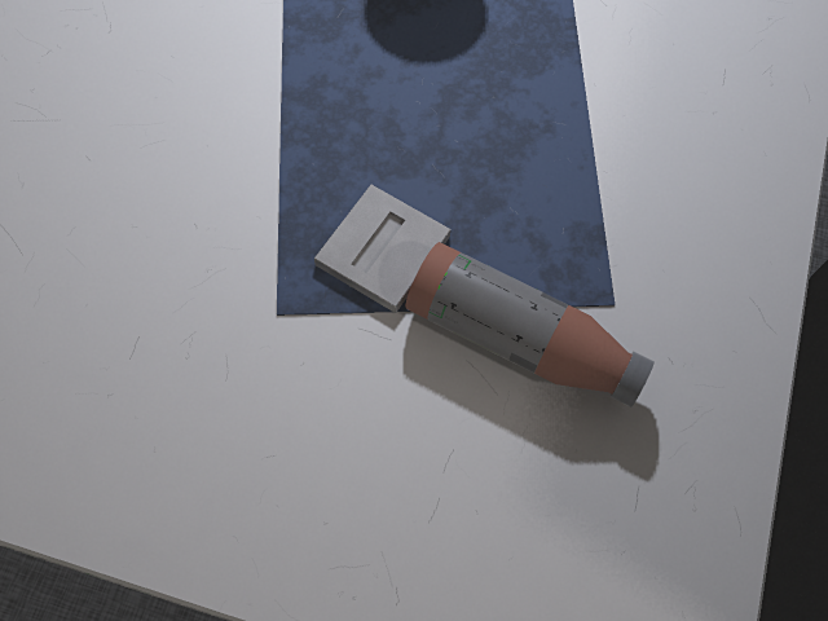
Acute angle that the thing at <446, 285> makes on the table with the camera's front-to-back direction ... 64°
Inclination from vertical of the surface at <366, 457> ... 90°
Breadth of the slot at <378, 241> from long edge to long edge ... 1.2 centimeters
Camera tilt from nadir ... 23°
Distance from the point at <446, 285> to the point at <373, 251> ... 7.1 centimeters
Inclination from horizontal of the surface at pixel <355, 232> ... 0°
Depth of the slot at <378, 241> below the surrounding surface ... 0.4 centimeters
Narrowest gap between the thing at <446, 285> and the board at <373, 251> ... 0.5 centimeters
